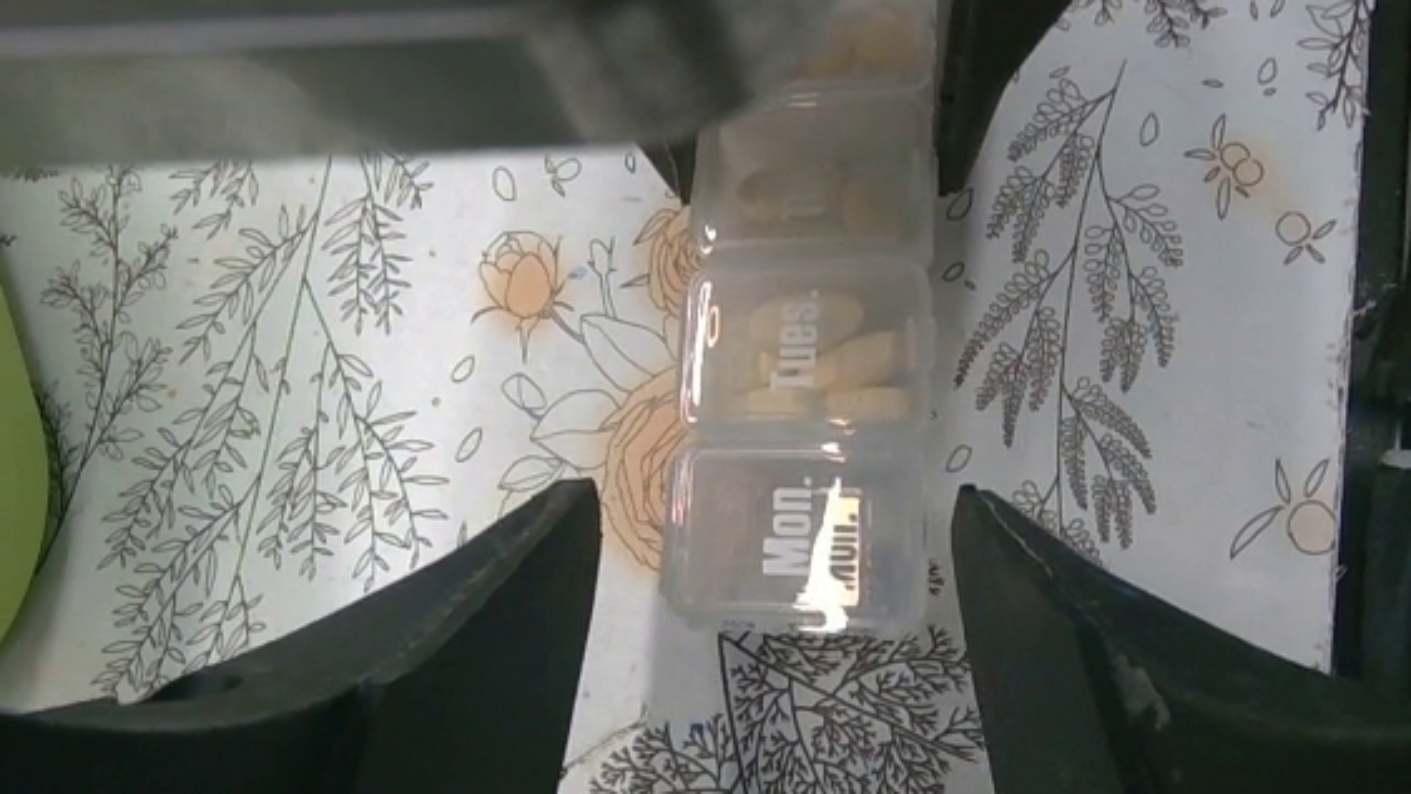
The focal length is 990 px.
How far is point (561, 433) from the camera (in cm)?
18.8
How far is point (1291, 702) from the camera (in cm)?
7.0
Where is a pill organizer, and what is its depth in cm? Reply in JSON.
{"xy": [794, 518], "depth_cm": 16.1}
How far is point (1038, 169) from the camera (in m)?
0.182
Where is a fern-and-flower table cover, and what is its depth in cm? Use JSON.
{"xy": [310, 365], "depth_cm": 20.2}
